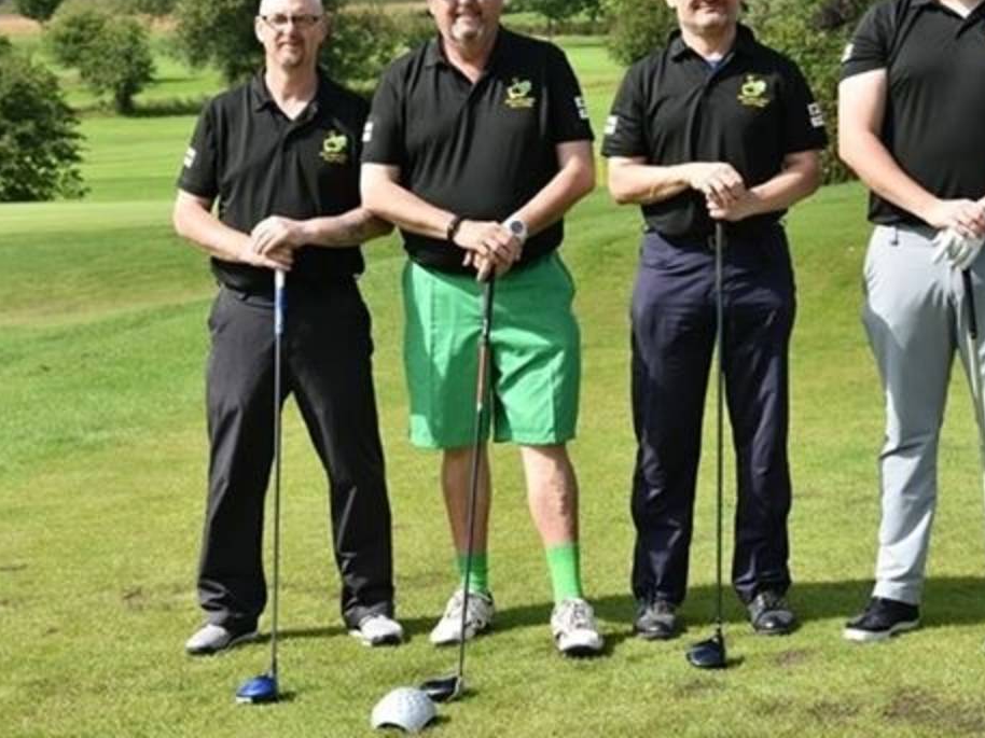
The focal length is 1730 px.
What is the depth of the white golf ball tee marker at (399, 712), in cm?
453.5
